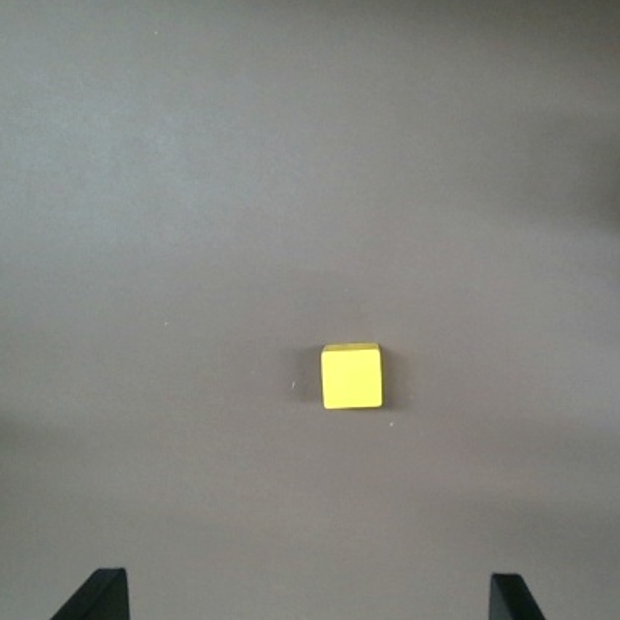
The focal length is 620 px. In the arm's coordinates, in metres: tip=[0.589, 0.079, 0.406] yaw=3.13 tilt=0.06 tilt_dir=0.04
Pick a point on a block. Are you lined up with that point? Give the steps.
Block: pixel (352, 377)
Where the gripper would land: (364, 384)
Gap right in the picture ≈ -0.010 m
Gap up in the picture ≈ 0.006 m
Picture right, in the arm's axes = (cos(yaw), sin(yaw)) = (cos(3.13), sin(3.13)) = (-1.000, 0.012)
Picture up, in the arm's axes = (-sin(yaw), cos(yaw)) = (-0.012, -1.000)
Move = gap right × picture right + gap up × picture up = -0.010 × (-1.000, 0.012) + 0.006 × (-0.012, -1.000) = (0.010, -0.006) m
Target = tip + move = (0.589, 0.079) + (0.010, -0.006) = (0.599, 0.073) m
Length of the move = √(0.010² + (-0.006)²) = 0.012 m
Lined up (within 0.02 m)? 0.012 < 0.02, so yes
